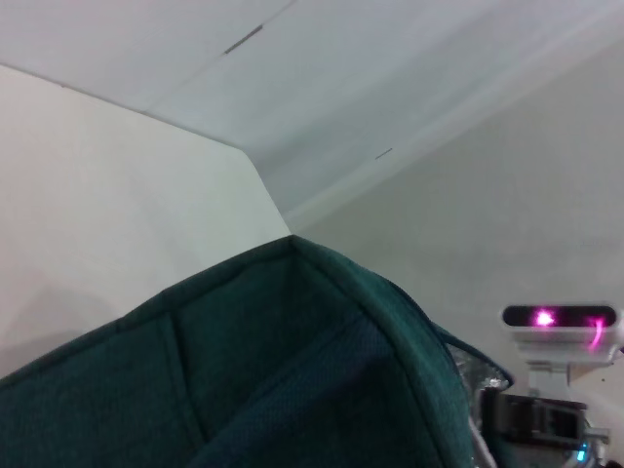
Q: Between the spot at pixel (618,112) and the spot at pixel (19,218), which is at greater depth?
a) the spot at pixel (19,218)
b) the spot at pixel (618,112)
A: b
Q: What is the Euclidean distance between the spot at pixel (596,93) and the spot at pixel (502,106)?
a) 0.21 m
b) 0.14 m
c) 0.06 m
d) 0.09 m
A: a
Q: How far is the spot at pixel (618,112) located from the spot at pixel (428,238)?
a) 0.48 m
b) 0.24 m
c) 0.13 m
A: a
